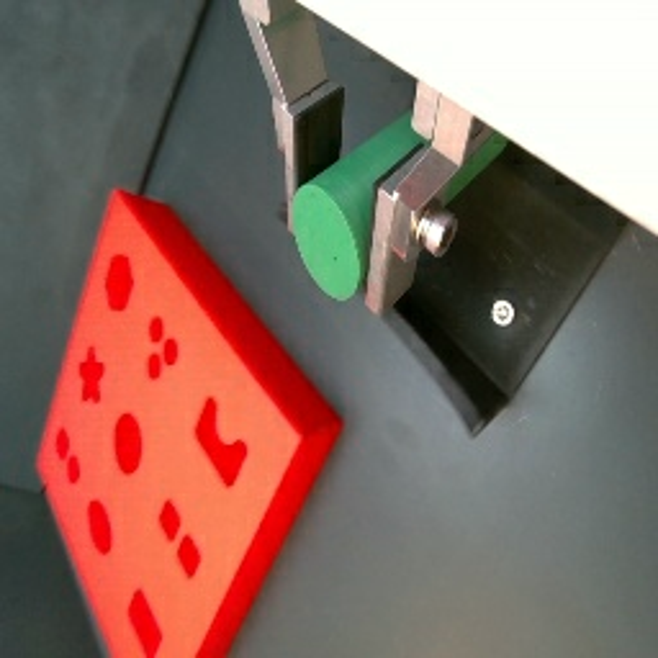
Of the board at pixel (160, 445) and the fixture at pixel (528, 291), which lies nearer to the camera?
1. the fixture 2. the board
1.

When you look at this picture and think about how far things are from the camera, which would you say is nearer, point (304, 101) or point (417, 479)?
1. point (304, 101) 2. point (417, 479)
1.

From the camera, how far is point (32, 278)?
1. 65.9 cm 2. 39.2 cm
2.

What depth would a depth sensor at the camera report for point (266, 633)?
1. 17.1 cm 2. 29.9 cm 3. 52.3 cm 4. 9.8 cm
2.

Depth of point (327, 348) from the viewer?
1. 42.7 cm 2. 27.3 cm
2.

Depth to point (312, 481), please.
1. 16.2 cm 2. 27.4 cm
2.

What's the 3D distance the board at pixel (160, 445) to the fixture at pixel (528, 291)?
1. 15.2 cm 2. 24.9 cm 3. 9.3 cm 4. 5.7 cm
2.

